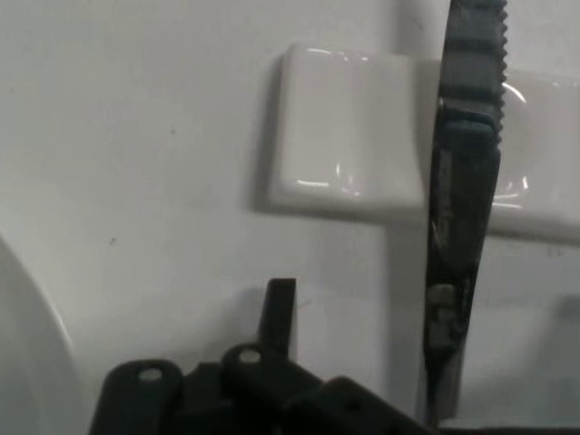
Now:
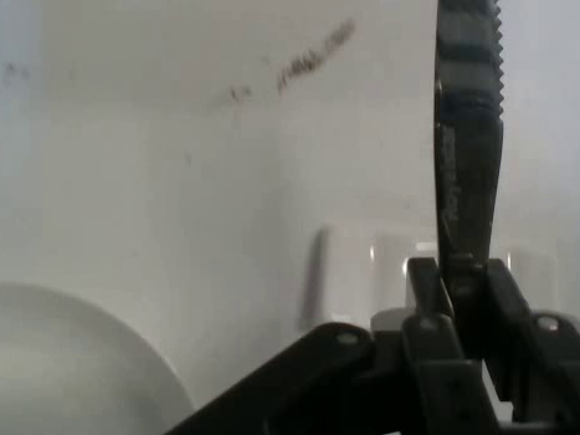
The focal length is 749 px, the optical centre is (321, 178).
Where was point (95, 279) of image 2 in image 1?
out of view
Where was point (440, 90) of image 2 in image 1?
moved
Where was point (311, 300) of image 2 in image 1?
[262, 172]
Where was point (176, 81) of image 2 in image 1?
out of view
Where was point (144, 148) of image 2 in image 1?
out of view
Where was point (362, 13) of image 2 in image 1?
out of view
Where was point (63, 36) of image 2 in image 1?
out of view
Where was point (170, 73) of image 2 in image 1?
out of view
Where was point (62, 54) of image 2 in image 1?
out of view
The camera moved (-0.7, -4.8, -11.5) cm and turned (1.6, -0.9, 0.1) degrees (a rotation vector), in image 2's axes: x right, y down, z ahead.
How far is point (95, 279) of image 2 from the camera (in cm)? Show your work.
In image 1: out of view, so can't triangulate
Depth: about 30.5 cm
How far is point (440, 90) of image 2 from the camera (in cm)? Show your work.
In image 1: it moved, so can't triangulate
Depth: about 17.0 cm
